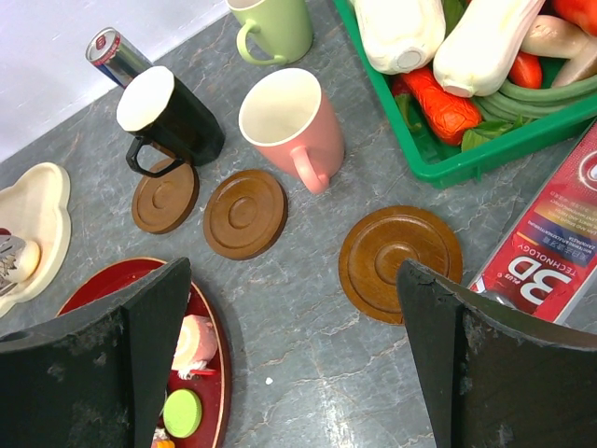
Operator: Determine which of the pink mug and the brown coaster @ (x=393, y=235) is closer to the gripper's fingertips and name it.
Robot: the brown coaster
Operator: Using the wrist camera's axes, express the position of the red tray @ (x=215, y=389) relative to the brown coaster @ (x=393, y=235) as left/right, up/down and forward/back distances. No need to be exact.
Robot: 0.17 metres to the left, 0.16 metres down and 0.03 metres forward
